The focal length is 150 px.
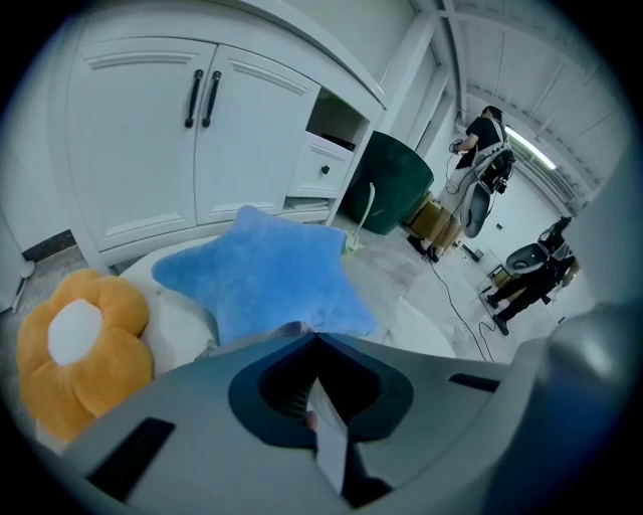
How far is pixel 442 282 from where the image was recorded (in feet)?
3.648

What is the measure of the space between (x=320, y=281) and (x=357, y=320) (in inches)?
3.44

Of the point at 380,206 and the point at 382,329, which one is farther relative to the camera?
the point at 380,206

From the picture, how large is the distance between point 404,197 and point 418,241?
770mm

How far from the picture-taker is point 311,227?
0.730 feet

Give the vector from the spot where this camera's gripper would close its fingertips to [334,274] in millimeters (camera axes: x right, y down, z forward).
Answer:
(12, -35, 110)

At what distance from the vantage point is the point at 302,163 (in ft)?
1.534

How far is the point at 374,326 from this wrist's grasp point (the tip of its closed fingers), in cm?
16.6

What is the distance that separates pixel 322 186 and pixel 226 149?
1.303 ft

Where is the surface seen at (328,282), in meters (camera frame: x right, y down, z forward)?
(0.010, 0.029, 0.209)

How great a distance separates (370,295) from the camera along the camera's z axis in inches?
13.43

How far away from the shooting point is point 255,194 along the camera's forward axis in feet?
1.434

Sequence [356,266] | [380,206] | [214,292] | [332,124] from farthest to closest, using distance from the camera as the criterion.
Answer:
1. [380,206]
2. [332,124]
3. [356,266]
4. [214,292]

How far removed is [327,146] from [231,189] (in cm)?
36.3

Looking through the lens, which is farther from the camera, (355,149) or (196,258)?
(355,149)

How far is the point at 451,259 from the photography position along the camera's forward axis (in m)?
1.734

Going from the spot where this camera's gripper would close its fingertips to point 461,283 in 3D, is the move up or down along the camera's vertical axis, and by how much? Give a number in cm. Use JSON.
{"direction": "down", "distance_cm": 17.6}

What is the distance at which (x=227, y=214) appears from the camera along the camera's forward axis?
409 mm

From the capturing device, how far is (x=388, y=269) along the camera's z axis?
36.69 inches

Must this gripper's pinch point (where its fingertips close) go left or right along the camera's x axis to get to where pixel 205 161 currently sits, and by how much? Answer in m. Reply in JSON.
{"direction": "left", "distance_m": 0.286}

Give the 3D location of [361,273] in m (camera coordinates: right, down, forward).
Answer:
(0.104, 0.029, 0.378)

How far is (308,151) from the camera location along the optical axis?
44.6 centimetres

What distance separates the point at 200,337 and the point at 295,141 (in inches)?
21.28

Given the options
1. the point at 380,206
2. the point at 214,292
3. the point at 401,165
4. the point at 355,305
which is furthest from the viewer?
the point at 380,206

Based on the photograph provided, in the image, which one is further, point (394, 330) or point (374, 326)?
point (394, 330)

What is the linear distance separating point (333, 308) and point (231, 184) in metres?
0.419

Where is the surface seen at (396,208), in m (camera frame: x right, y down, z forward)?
(0.591, -0.414, 1.074)
